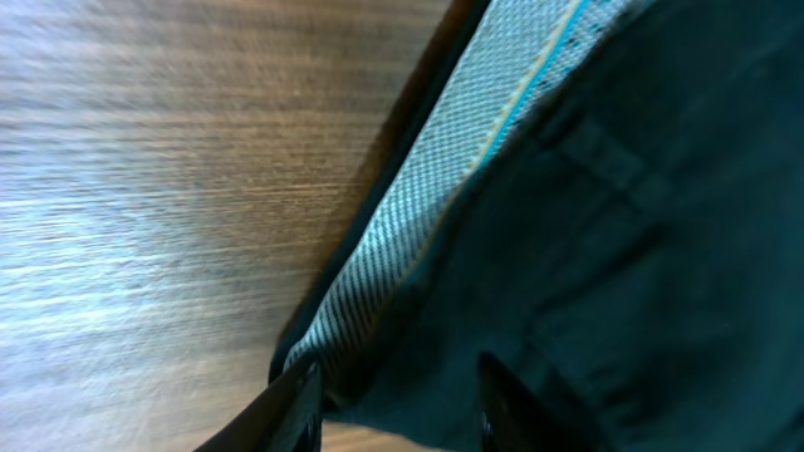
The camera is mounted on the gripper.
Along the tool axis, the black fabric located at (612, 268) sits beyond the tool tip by 4.5 cm.
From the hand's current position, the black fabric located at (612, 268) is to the right.
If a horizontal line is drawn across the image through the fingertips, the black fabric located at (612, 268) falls above it.
